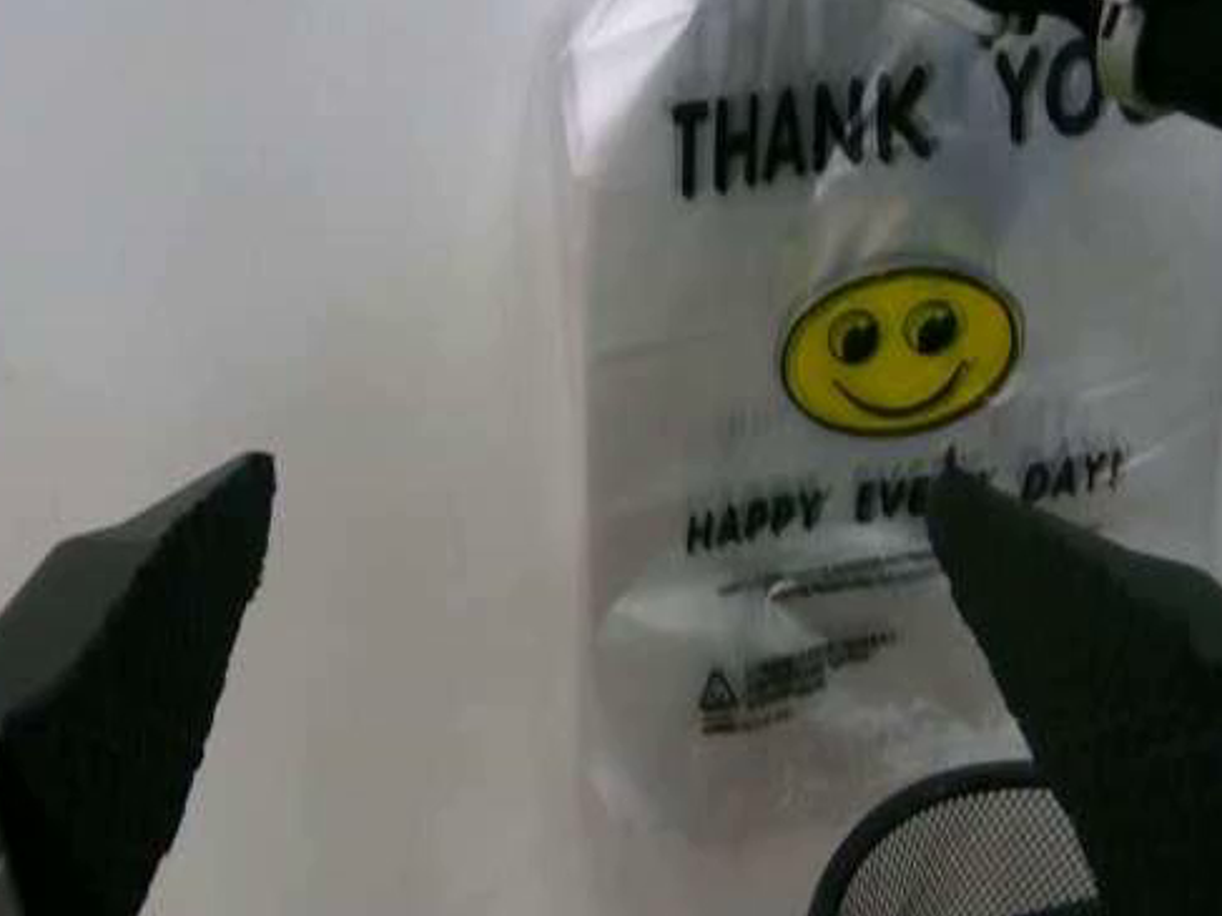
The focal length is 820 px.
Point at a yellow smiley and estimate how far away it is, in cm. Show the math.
Location: (902, 350)
Edges: (781, 380), (1018, 325)
Size in pixels = √((1018 - 781)² + (380 - 325)²) = 243 px
Real size ≈ 11.4 cm
Depth = focal length × real size / size in pixels = 820 × 11.4 / 243 = 38.5 cm
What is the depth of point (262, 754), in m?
0.411
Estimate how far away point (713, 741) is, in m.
0.407
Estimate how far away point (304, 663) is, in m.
0.404
